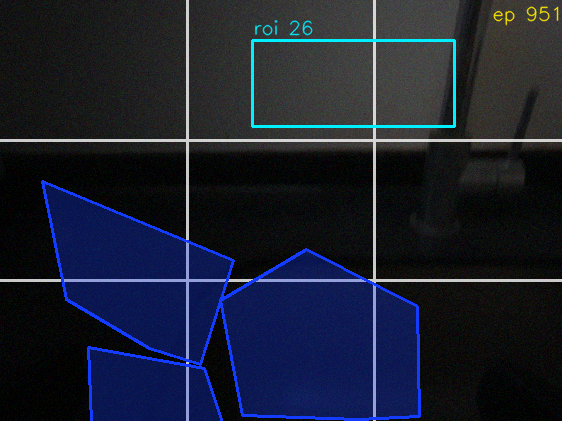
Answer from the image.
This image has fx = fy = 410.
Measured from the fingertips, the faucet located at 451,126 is 0.317 m away.
